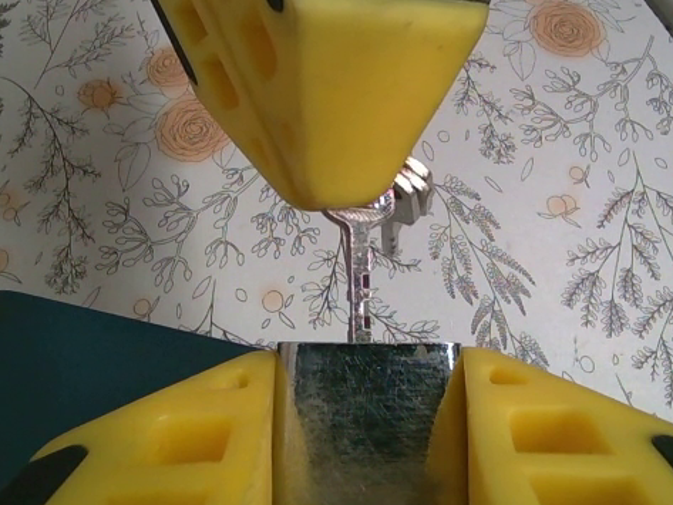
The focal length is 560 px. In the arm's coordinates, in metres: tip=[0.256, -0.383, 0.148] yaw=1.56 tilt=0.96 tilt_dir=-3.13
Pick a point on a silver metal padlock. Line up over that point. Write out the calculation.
Silver metal padlock: pixel (360, 404)
Going straight down, the gripper lands at: (368, 380)
Offset right in the image ≈ -0.001 m
Offset up in the image ≈ -0.005 m
Image right, in the arm's axes = (cos(yaw), sin(yaw)) = (cos(1.56), sin(1.56)) = (0.011, 1.000)
Image up, in the arm's axes = (-sin(yaw), cos(yaw)) = (-1.000, 0.011)
Move = offset right · image right + offset up · image up = -0.001 · (0.011, 1.000) + (-0.005) · (-1.000, 0.011) = (0.005, -0.001) m
Goal = tip + move = (0.256, -0.383) + (0.005, -0.001) = (0.261, -0.384) m
Length of the move = √(0.005² + (-0.001)²) = 0.005 m
Lined up before the move (within 0.02 m)? 0.005 < 0.02, so yes
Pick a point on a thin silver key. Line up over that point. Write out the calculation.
Thin silver key: pixel (356, 269)
Going straight down, the gripper lands at: (368, 380)
Offset right in the image ≈ -0.002 m
Offset up in the image ≈ 0.018 m
Image right, in the arm's axes = (cos(yaw), sin(yaw)) = (cos(1.56), sin(1.56)) = (0.011, 1.000)
Image up, in the arm's axes = (-sin(yaw), cos(yaw)) = (-1.000, 0.011)
Move = offset right · image right + offset up · image up = -0.002 · (0.011, 1.000) + 0.018 · (-1.000, 0.011) = (-0.018, -0.002) m
Goal = tip + move = (0.256, -0.383) + (-0.018, -0.002) = (0.238, -0.385) m
Length of the move = √((-0.018)² + (-0.002)²) = 0.018 m
Lined up before the move (within 0.02 m)? 0.018 < 0.02, so yes
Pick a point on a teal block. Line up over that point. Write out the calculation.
Teal block: pixel (54, 383)
Going straight down, the gripper lands at: (368, 380)
Offset right in the image ≈ -0.056 m
Offset up in the image ≈ 0.000 m
Image right, in the arm's axes = (cos(yaw), sin(yaw)) = (cos(1.56), sin(1.56)) = (0.011, 1.000)
Image up, in the arm's axes = (-sin(yaw), cos(yaw)) = (-1.000, 0.011)
Move = offset right · image right + offset up · image up = -0.056 · (0.011, 1.000) + 0.000 · (-1.000, 0.011) = (-0.001, -0.056) m
Goal = tip + move = (0.256, -0.383) + (-0.001, -0.056) = (0.255, -0.439) m
Length of the move = √((-0.001)² + (-0.056)²) = 0.056 m
Lined up before the move (within 0.02 m)? 0.056 ≥ 0.02, so no
